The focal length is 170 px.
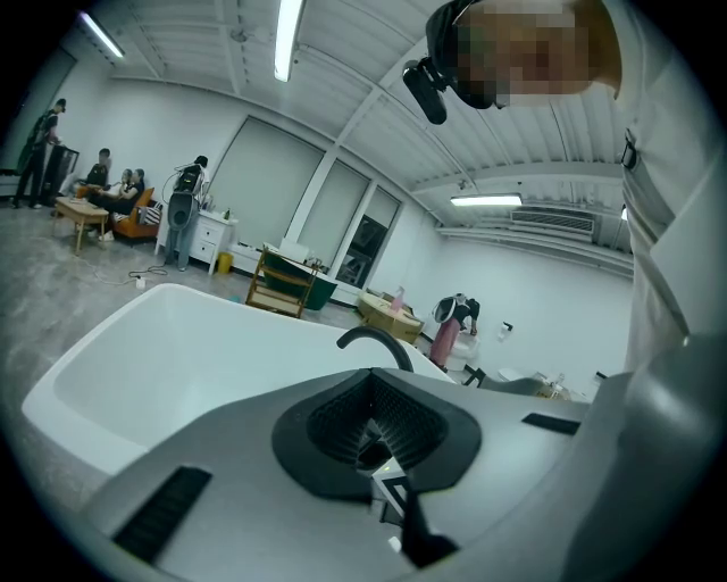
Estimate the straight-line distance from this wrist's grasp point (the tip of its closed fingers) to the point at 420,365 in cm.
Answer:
99.8

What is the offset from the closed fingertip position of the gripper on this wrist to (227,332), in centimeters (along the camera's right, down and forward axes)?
(-58.6, 13.0, 48.1)

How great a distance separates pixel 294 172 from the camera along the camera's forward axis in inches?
94.29

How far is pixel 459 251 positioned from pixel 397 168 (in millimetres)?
2159

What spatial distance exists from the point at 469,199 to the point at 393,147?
139.8cm

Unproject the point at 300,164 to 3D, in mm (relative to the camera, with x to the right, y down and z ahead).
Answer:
(-1092, -2073, 2384)

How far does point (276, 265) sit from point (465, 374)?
3371 mm

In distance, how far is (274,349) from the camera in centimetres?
69.7

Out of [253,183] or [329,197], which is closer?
[253,183]

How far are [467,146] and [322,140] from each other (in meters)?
2.251

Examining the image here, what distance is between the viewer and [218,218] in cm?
169.6

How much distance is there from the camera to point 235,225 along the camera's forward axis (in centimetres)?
218.0

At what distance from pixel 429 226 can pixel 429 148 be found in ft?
6.549

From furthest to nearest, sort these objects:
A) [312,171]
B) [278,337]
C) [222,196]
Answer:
[312,171] > [222,196] > [278,337]

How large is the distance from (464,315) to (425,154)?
2.420 metres

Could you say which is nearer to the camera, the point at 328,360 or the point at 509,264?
the point at 328,360

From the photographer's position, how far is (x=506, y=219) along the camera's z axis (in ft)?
7.865

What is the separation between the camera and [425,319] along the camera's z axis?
3731 mm

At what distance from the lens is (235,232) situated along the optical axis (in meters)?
2.273

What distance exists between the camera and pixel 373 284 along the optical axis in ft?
11.488

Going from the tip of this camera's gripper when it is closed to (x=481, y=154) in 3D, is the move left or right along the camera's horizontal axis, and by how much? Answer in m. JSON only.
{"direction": "right", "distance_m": 1.400}

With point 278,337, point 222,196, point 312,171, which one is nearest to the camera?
point 278,337

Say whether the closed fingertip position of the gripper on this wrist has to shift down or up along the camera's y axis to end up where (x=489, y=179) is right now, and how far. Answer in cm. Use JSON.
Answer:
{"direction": "up", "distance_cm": 145.8}

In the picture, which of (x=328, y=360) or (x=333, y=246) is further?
(x=333, y=246)

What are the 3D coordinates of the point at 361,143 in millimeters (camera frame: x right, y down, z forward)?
(-71, -2385, 2326)

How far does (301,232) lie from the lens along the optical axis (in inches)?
108.63

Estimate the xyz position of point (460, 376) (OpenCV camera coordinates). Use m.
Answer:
(1.532, 1.434, 2.399)
